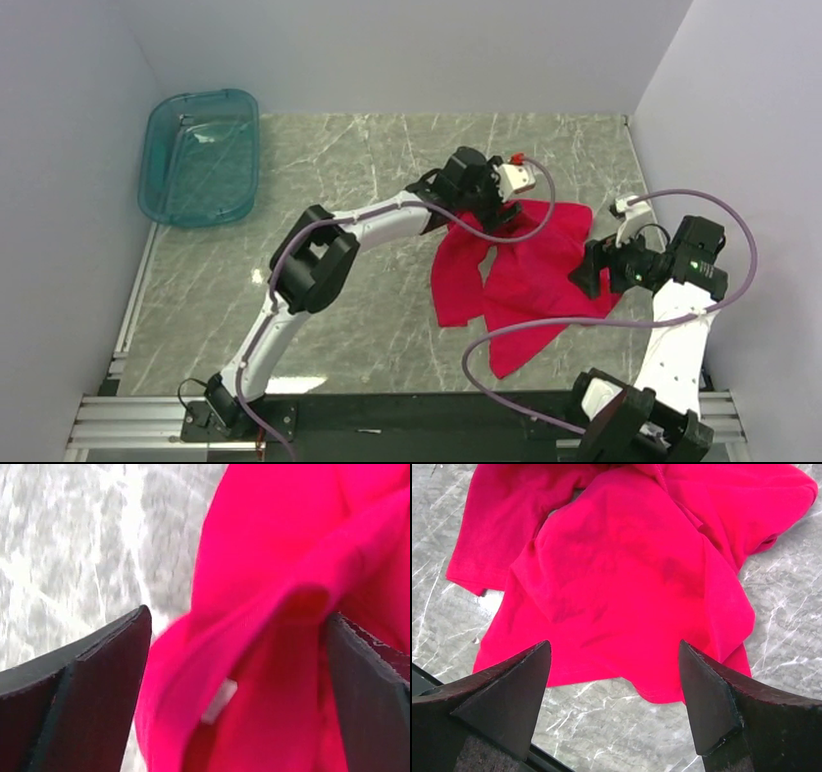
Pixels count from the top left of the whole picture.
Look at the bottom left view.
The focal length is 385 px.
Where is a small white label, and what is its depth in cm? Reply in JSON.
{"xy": [219, 701], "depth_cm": 17.7}
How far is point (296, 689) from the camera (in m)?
0.179
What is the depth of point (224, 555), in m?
0.204
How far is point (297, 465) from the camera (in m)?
0.212
